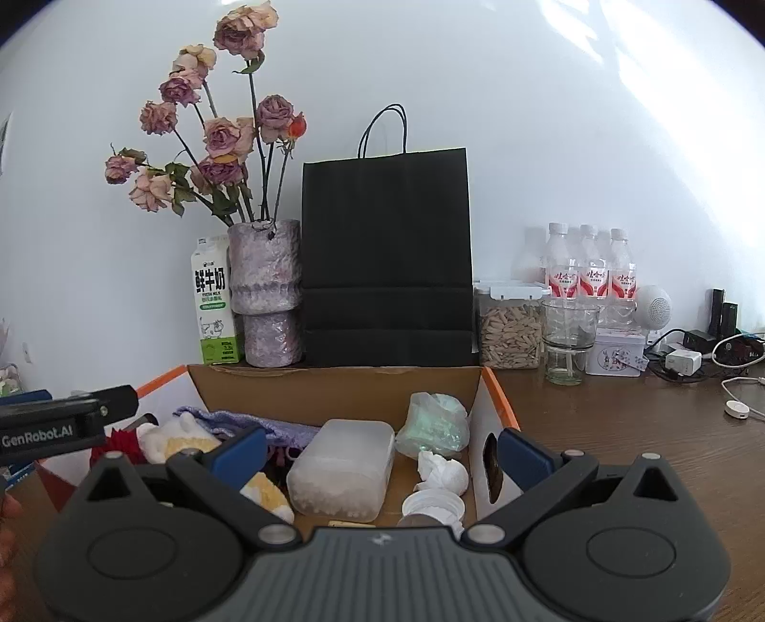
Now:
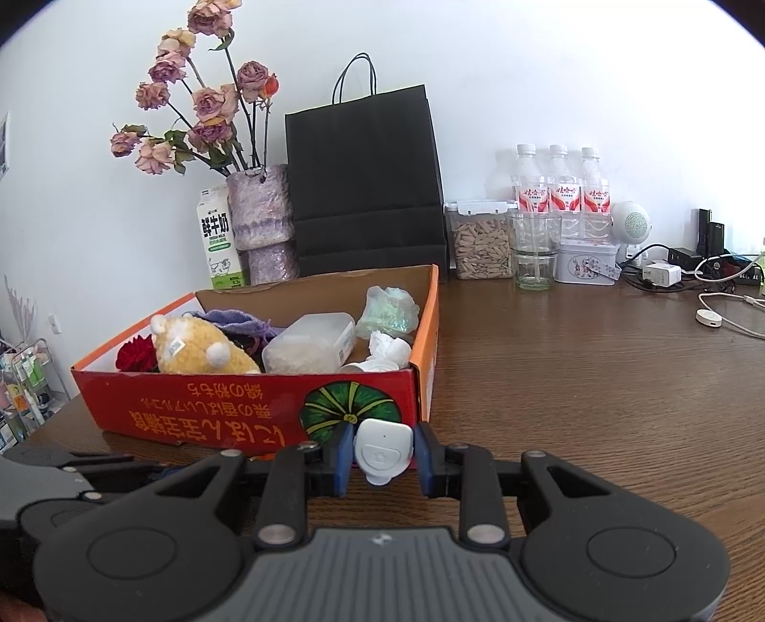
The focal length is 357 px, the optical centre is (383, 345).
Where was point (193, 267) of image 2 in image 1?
[182, 326]
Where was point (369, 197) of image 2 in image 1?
[392, 271]
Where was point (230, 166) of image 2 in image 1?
[234, 215]
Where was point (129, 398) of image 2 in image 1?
hidden
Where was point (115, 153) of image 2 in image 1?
[109, 179]
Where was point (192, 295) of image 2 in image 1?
[184, 369]
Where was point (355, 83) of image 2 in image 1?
[381, 137]
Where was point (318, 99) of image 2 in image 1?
[339, 151]
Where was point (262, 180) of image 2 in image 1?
[270, 236]
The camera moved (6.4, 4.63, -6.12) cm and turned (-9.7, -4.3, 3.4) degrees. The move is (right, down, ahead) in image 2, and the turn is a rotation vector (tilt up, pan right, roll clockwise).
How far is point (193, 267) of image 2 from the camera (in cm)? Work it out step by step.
In image 1: (182, 326)
Lens distortion: too large to triangulate
Depth by eye ≈ 79.9 cm
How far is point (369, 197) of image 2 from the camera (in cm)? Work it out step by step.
In image 1: (392, 271)
Lens distortion: too large to triangulate
Depth by eye ≈ 54.5 cm
